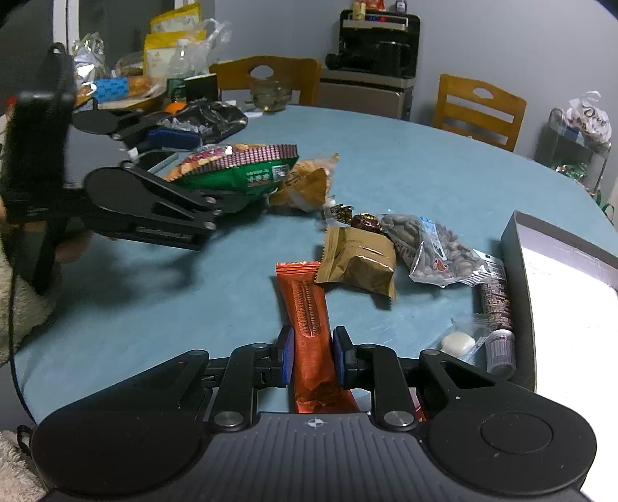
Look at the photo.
| the brown pouch_width | 5.5 cm |
| nearer of the nut packet and the orange bar wrapper | The orange bar wrapper |
| line length the brown pouch at column 357, row 260 to the box at column 516, row 247 | 14.3 cm |
| measured depth of the box | 20.3 cm |
